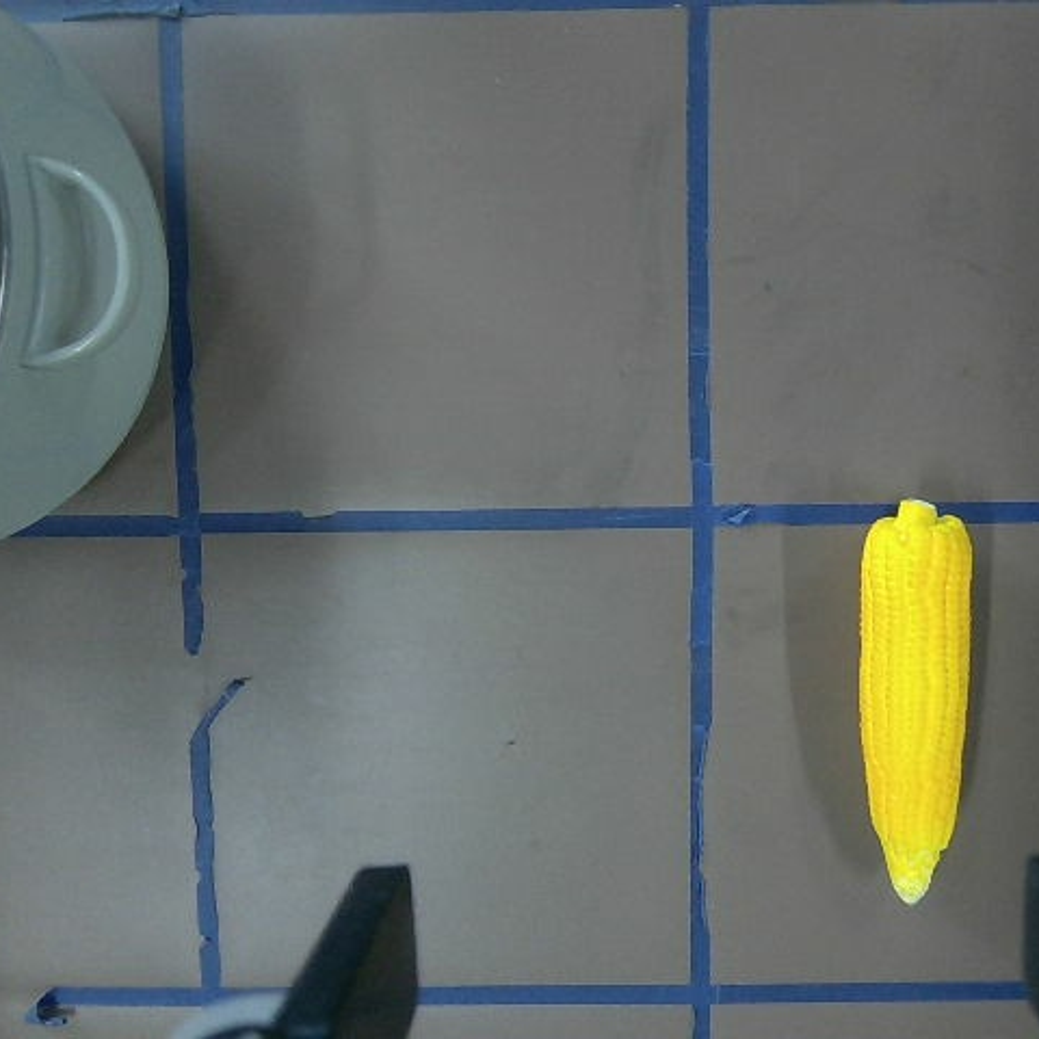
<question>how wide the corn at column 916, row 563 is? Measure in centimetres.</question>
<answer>4.5</answer>
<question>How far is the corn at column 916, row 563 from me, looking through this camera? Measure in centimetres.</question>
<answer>43.1</answer>
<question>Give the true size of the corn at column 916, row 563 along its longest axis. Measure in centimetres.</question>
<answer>18.7</answer>
